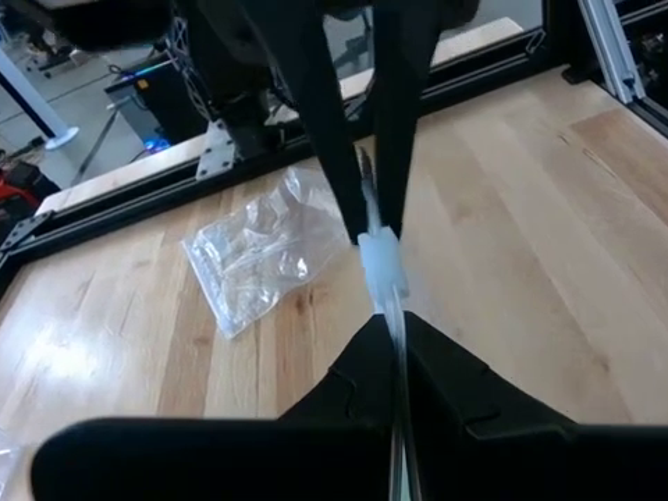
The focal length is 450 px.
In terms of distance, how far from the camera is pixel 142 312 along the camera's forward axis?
445 mm

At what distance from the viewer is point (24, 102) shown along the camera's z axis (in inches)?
130.85

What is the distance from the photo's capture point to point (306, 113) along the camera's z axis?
103mm

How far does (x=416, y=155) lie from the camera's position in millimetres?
466

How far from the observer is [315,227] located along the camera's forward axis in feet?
1.43

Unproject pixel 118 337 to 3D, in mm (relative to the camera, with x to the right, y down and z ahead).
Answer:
(-204, 83, 433)

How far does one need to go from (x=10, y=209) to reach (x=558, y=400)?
8.651ft

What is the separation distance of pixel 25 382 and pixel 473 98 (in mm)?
546

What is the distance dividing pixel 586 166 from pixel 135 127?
231.3 cm

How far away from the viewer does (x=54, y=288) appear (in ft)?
1.76

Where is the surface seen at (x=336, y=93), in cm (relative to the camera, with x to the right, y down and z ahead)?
(0.1, -3.5, 10.2)

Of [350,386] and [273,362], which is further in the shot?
[273,362]

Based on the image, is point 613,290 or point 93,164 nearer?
point 613,290

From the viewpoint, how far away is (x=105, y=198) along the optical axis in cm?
61.9

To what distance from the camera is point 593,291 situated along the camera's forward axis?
29.1cm

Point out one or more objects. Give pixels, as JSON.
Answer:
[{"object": "empty crumpled clear bag", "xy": [258, 262]}]

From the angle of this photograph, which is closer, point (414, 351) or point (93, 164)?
point (414, 351)

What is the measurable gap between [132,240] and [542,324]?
465 millimetres
